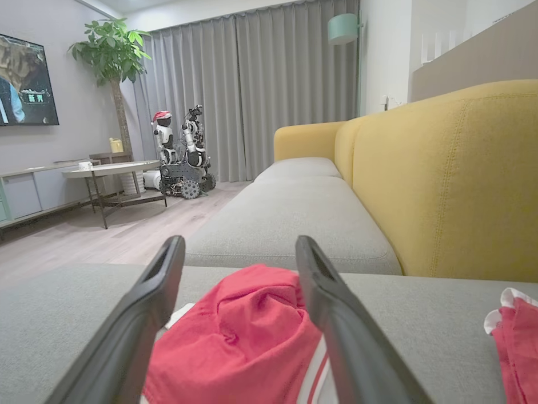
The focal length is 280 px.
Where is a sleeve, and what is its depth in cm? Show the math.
Location: (16, 102)
Endpoints: (10, 84), (21, 123)
Size in the image = sqrt((21 - 10)^2 + (123 - 84)^2) = 41 px
Actual size ≈ 30.4 cm
Depth = focal length * actual size / size in the image = 280 * 30.4 / 41 = 207.6 cm
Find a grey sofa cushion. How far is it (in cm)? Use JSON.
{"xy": [283, 210], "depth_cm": 90.1}
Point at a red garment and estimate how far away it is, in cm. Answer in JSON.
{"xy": [232, 354], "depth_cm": 24.6}
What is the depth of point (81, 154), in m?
3.01
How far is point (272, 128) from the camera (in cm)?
365.1
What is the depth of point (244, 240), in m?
0.73
